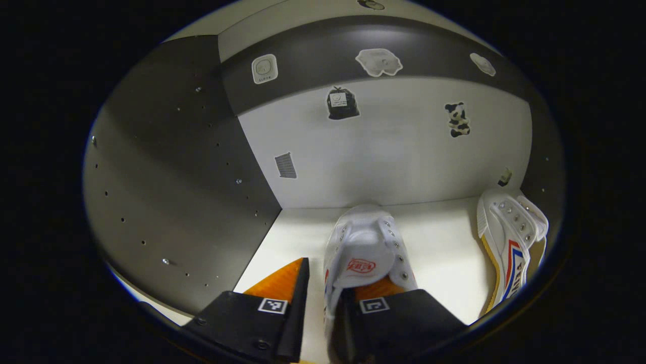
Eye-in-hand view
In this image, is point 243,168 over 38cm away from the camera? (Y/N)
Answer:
N
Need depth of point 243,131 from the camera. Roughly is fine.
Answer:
21cm
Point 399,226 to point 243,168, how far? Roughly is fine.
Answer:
25cm
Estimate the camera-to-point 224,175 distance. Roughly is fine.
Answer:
18cm
